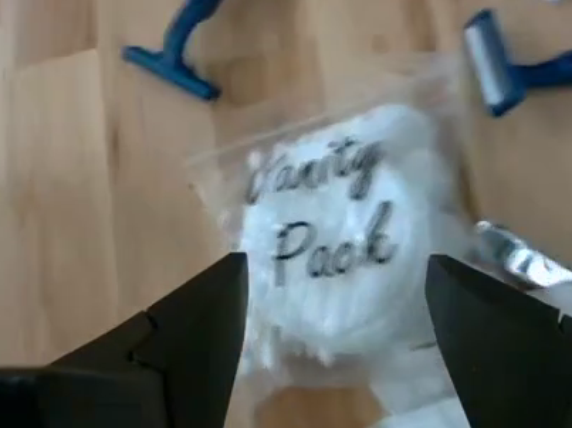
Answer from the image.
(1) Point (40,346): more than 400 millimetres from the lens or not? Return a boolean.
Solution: false
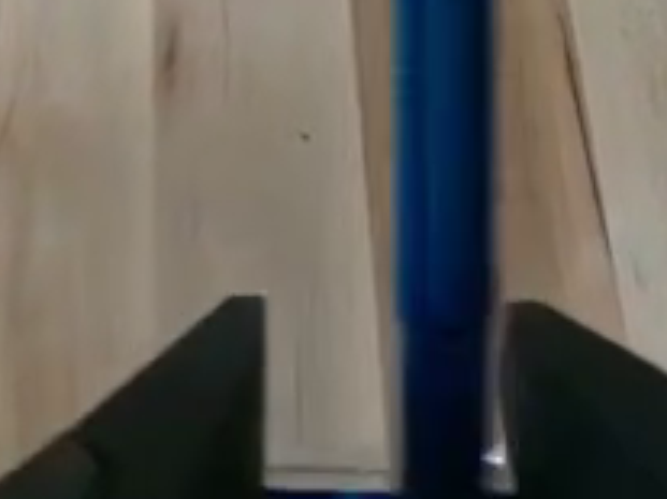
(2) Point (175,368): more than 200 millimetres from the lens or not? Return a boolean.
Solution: false
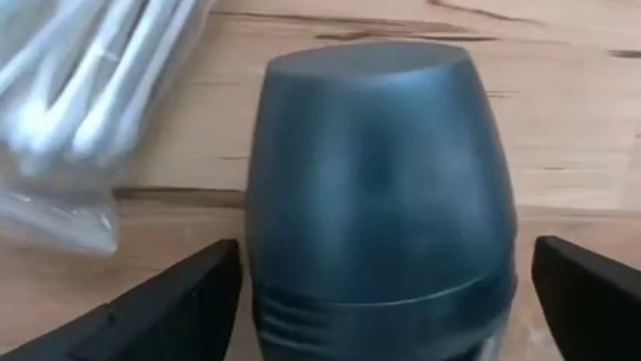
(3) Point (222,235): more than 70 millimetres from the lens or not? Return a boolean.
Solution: true
